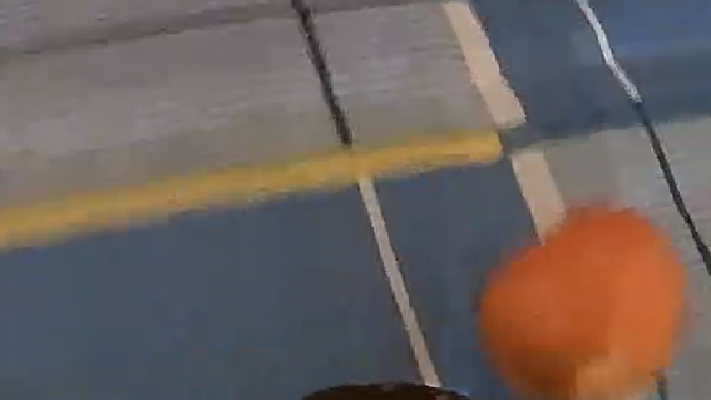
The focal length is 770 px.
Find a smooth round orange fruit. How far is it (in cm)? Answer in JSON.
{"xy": [582, 306], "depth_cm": 12.9}
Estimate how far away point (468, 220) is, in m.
0.171
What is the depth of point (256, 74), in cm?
17.7
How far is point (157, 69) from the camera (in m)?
0.172
